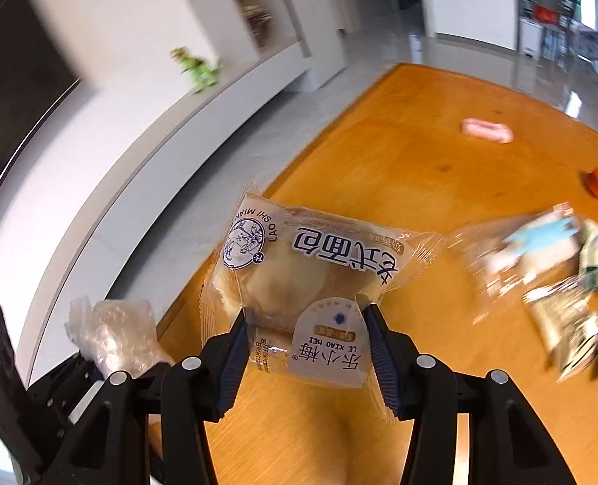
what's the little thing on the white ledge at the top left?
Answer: a small green toy figure, maybe a dinosaur
How far back from the lens is the bread wrapper near (305, 267) in inches? A rough figure will do. Write numbers in words.
Answer: Five inches
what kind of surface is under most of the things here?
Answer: they're on an orange-brown wooden table top.
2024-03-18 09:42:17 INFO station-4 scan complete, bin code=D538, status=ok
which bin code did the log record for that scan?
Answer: the log recorded bin code D538.
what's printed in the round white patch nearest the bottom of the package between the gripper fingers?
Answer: chinese characters with "le xiao mei"
From where this photo was taken, how far away is the surface at (472, 133) in inches? A rough figure will do. Write numbers in words.
Answer: Eleven inches
